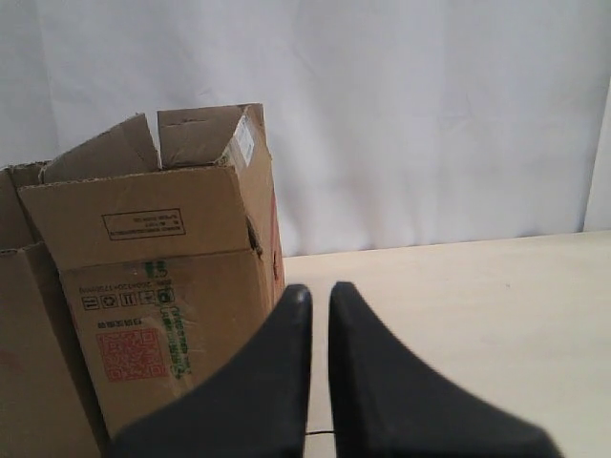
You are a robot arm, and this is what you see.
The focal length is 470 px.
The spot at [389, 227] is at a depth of 69 centimetres.
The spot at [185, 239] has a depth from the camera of 30 centimetres.
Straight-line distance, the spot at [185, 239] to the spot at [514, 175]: 52 centimetres.
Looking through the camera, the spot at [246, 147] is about 37 centimetres away.
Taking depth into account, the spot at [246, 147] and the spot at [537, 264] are 44 centimetres apart.
